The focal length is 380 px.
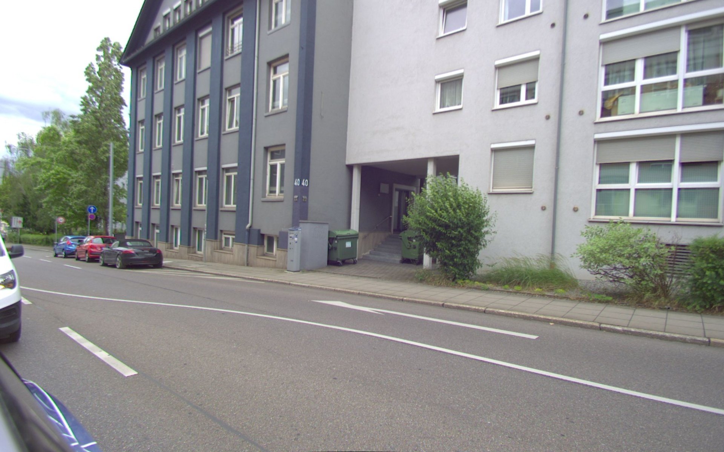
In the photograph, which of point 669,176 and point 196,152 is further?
point 196,152

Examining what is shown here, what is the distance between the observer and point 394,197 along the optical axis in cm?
1989

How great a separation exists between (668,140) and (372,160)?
9686 mm

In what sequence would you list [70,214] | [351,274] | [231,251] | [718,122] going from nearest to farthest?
[718,122] → [351,274] → [231,251] → [70,214]

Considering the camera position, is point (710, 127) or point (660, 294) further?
point (710, 127)

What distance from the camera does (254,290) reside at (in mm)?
10742

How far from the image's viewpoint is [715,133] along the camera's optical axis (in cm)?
915

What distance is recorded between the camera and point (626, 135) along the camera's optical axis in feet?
33.4

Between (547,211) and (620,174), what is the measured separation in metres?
2.05

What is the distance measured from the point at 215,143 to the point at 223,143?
0.48 metres

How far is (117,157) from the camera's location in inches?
1416

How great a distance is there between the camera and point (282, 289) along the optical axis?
36.1ft

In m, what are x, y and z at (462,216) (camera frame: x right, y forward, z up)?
(2.97, 10.49, 0.24)

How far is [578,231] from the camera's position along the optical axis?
35.8 feet

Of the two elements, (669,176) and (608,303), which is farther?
(669,176)

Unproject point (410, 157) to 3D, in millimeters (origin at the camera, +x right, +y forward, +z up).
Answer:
(2121, 14729, 2576)

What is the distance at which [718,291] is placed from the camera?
7134 millimetres

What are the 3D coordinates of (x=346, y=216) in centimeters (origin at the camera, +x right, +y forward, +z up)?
(-44, 1722, 35)

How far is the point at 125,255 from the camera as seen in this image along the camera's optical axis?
1665cm

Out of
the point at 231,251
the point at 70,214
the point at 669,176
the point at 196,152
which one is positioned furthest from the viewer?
the point at 70,214

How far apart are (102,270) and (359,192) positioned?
11.8 metres

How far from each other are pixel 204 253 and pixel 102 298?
11082mm

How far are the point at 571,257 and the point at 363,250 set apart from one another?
927 centimetres
